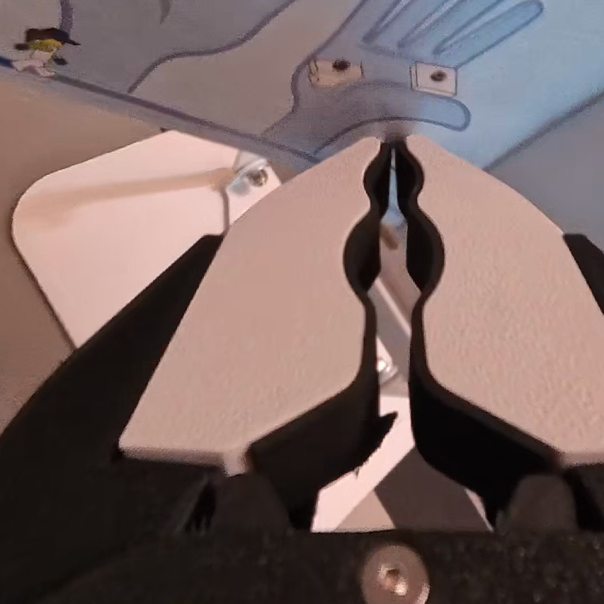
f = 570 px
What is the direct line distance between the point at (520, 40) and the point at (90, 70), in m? 0.089 metres
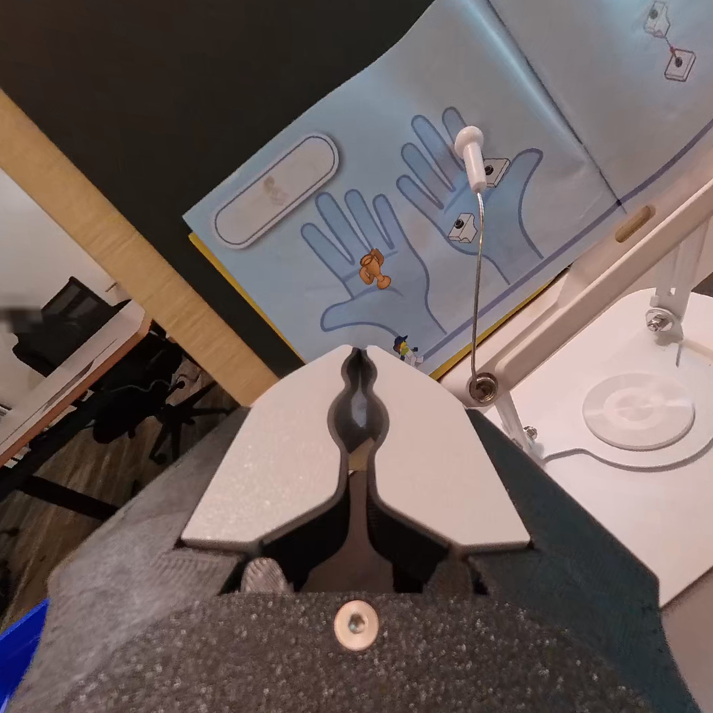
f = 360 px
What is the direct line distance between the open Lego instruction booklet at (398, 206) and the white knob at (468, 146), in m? 0.031 metres
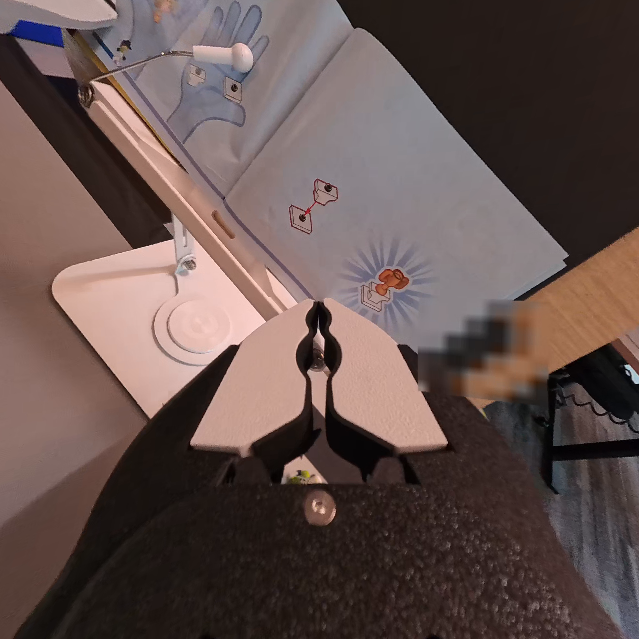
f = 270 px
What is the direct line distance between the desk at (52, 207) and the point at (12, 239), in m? 0.051 metres
